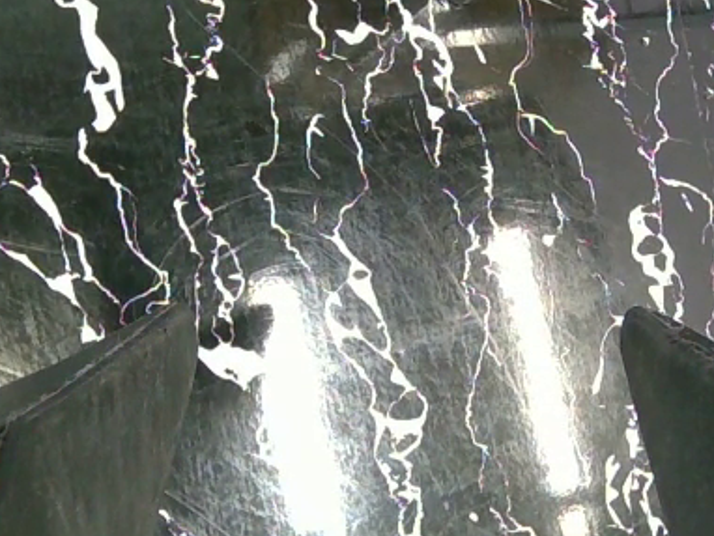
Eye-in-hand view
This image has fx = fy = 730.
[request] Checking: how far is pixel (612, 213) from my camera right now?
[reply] Looks like 36.0 cm.
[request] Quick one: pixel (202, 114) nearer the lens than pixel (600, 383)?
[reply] Yep
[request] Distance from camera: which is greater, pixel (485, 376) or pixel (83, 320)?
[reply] Pixel (485, 376) is further.
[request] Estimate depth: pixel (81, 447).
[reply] Depth: 10.1 cm.
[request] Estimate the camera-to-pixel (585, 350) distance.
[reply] Estimated at 35.2 cm.
